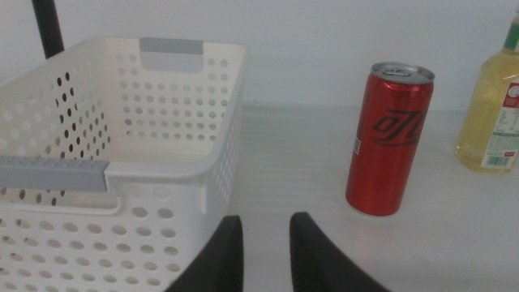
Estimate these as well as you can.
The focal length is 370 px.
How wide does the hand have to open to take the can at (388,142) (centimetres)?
5.5 cm.

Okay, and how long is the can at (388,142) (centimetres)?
14.9 cm.

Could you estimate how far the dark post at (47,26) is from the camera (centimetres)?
39.3 cm.

